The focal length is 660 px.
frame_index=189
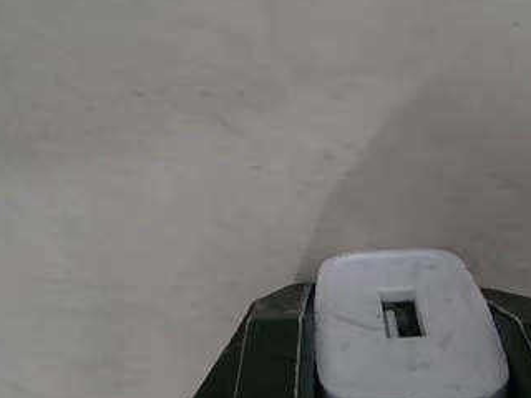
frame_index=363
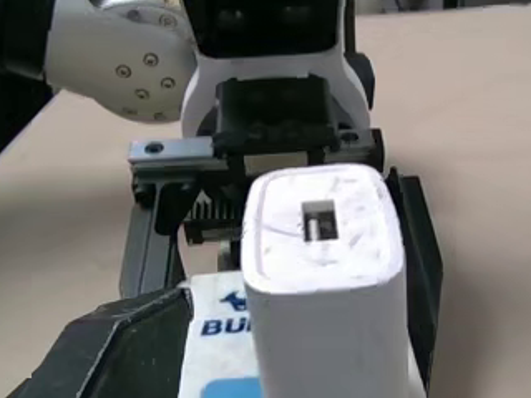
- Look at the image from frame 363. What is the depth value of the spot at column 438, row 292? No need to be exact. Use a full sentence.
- The distance between the lens and the spot at column 438, row 292 is 0.17 m.
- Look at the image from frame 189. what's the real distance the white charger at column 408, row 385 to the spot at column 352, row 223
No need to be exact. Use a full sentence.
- Measured point to point, the white charger at column 408, row 385 and the spot at column 352, row 223 are 0.03 m apart.
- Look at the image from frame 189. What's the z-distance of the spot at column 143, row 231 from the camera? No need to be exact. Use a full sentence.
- The camera sees the spot at column 143, row 231 at a depth of 0.10 m.
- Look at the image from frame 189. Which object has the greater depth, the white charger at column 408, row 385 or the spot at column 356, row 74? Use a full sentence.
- Comparing the white charger at column 408, row 385 with the spot at column 356, row 74, the object at greater depth is the spot at column 356, row 74.
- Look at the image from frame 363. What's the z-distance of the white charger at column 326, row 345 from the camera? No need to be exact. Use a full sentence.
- Looking through the camera, the white charger at column 326, row 345 is about 0.10 m away.
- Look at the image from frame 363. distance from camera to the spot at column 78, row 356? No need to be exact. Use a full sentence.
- The photo places the spot at column 78, row 356 at a depth of 0.07 m.
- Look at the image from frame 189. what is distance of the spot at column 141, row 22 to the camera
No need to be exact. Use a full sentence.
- The distance from the camera to the spot at column 141, row 22 is 0.09 m.
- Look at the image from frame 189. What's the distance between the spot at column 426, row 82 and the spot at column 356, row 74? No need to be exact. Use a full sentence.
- The segment joining the spot at column 426, row 82 and the spot at column 356, row 74 has a length of 0.01 m.
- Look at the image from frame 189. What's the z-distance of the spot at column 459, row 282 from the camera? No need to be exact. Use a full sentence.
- The depth of the spot at column 459, row 282 is 0.09 m.
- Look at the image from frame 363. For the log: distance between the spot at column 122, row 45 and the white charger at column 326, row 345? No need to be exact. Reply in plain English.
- Straight-line distance, the spot at column 122, row 45 to the white charger at column 326, row 345: 0.21 m.
